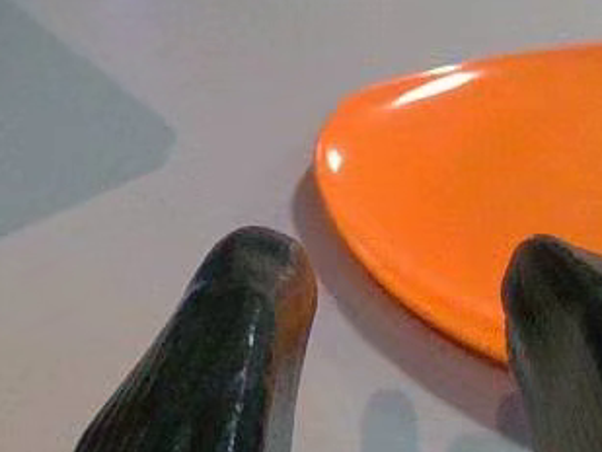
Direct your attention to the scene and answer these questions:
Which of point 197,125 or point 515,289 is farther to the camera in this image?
point 197,125

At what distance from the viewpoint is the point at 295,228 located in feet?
1.00

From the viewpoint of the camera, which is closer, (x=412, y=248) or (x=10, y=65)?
(x=412, y=248)

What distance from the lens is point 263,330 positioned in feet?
0.24

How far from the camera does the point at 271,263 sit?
87 millimetres

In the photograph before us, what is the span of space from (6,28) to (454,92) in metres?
0.32

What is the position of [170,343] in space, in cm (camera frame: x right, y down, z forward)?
(-1.2, 1.1, 7.4)

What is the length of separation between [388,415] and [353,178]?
11.1cm

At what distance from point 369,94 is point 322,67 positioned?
71mm

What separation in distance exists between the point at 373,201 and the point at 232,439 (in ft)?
0.79

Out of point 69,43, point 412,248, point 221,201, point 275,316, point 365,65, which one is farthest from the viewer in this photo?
point 69,43

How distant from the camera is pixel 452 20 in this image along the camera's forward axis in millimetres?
439

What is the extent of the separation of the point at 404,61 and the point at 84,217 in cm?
18.0

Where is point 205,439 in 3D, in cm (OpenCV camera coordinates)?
(-0.7, 1.6, 6.2)

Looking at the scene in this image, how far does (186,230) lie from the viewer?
31.4cm

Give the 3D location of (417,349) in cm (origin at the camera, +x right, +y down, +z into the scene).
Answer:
(3.6, 3.8, 24.7)

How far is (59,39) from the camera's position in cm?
49.5

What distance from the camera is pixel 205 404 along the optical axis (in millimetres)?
65

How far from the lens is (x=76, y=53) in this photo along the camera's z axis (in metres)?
0.47

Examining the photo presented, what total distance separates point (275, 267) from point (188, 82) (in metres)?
0.35

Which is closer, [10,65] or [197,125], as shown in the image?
[197,125]

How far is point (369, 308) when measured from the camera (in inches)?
10.35

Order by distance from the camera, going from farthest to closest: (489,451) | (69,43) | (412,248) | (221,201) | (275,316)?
(69,43) → (221,201) → (412,248) → (489,451) → (275,316)
